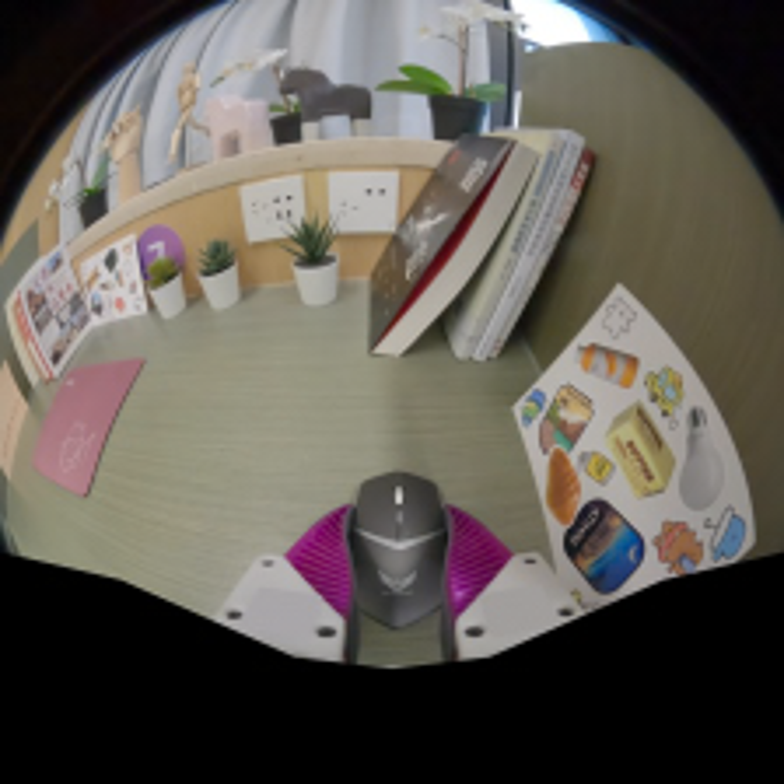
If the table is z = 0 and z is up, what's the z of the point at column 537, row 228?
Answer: The point at column 537, row 228 is 0.148 metres above the table.
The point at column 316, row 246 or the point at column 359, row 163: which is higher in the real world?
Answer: Of the point at column 316, row 246 and the point at column 359, row 163, the point at column 359, row 163 is higher.
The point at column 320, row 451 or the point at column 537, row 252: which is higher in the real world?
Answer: Of the point at column 320, row 451 and the point at column 537, row 252, the point at column 537, row 252 is higher.
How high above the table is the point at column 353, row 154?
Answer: Measured up from the table, the point at column 353, row 154 is at 0.188 metres.
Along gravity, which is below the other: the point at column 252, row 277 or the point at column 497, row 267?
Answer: Of the point at column 252, row 277 and the point at column 497, row 267, the point at column 252, row 277 is lower.
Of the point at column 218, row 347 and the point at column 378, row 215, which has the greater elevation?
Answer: Of the point at column 218, row 347 and the point at column 378, row 215, the point at column 378, row 215 is higher.
